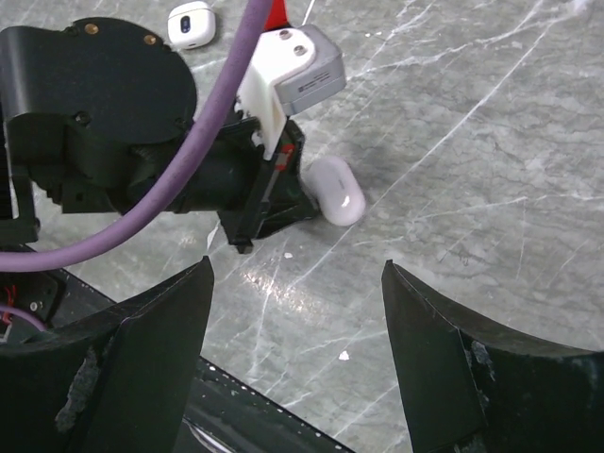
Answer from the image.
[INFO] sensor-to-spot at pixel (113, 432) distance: 3.0 inches
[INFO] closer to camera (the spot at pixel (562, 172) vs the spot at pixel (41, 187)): the spot at pixel (41, 187)
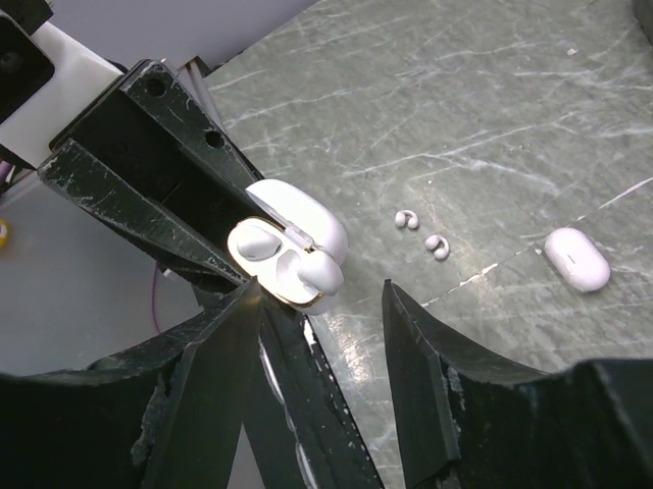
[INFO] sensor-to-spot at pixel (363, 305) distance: 18.0 inches
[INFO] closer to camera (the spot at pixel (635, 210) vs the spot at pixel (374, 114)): the spot at pixel (635, 210)
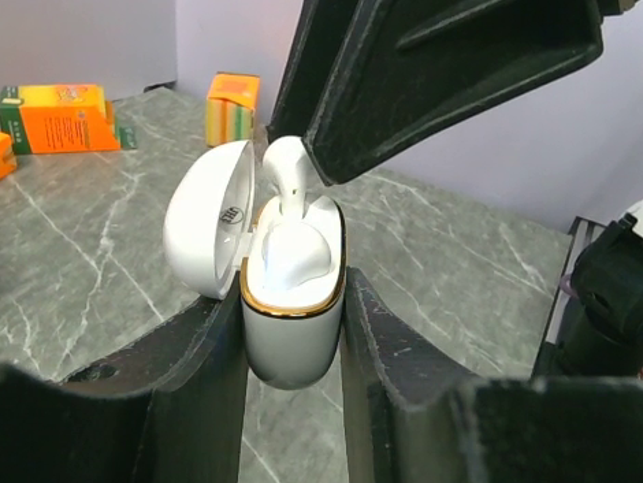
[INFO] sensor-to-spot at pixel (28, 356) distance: 17.2 inches
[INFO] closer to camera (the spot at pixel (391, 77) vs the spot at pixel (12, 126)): the spot at pixel (391, 77)
